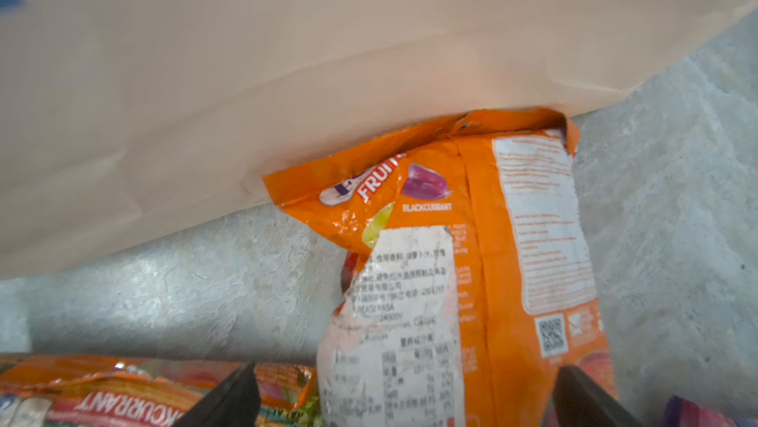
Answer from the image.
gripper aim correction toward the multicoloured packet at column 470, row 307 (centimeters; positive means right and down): [2.1, -1.7]
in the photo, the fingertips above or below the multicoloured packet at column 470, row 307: below
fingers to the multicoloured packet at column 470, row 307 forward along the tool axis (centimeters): 1.1
